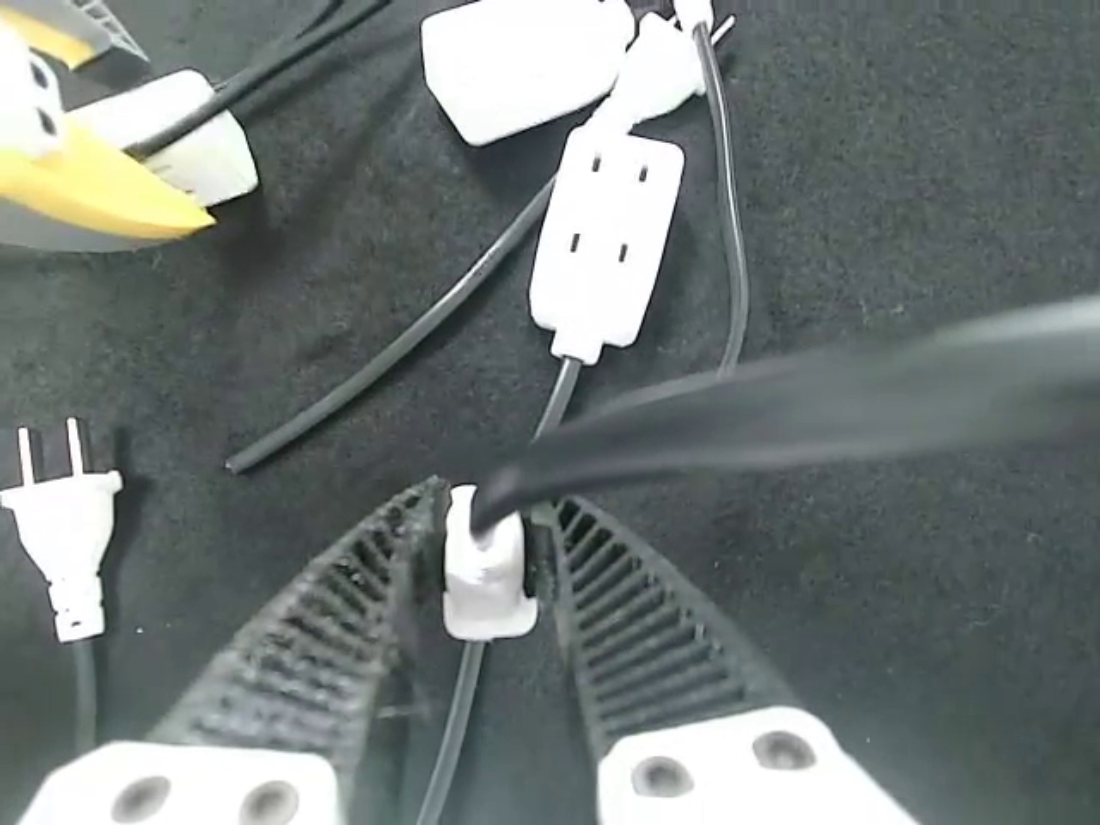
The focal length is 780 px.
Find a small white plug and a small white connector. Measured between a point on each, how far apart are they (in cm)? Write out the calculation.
Small white plug: pixel (62, 514), depth ≈ 18.8 cm
Small white connector: pixel (487, 605), depth ≈ 12.4 cm
Difference across the image ≈ 10.6 cm
Depth difference = 18.8 - 12.4 = 6.4 cm
Distance = √(difference across the image² + depth difference²) = √(10.6² + 6.4²) = 12.4 cm
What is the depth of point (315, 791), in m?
0.072
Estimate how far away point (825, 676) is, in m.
0.177
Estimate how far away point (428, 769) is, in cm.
17.7
